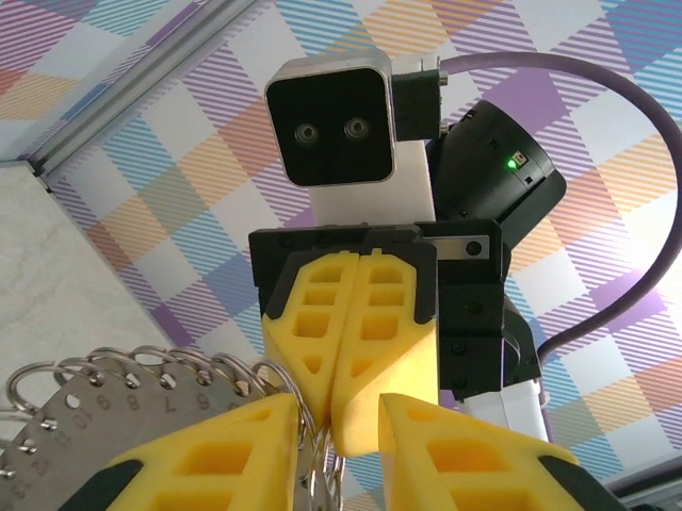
<question>Given 10 in, is the spot at (60, 455) nearer the camera than that? Yes or no?</question>
<answer>Yes.</answer>
<question>Given 20 in, is the spot at (619, 211) nearer the camera than that? Yes or no?</question>
<answer>No.</answer>
<question>Given 10 in, is the spot at (477, 284) nearer the camera than that? Yes or no?</question>
<answer>Yes.</answer>
<question>Given 10 in, is the spot at (484, 328) nearer the camera than that? Yes or no?</question>
<answer>Yes.</answer>
<question>Given 50 in, is the spot at (450, 45) nearer the camera than that? Yes or no?</question>
<answer>Yes.</answer>
<question>Given 7 in, is the spot at (301, 431) nearer the camera than that? Yes or no?</question>
<answer>Yes.</answer>
<question>Find the distance between the spot at (334, 149) and the spot at (477, 284). Reply in plain English.</question>
<answer>Approximately 3 in.</answer>
<question>I need the actual distance from the spot at (619, 211) to the spot at (450, 45), not the on-screen one. Reply in plain English.</question>
<answer>Approximately 14 in.</answer>
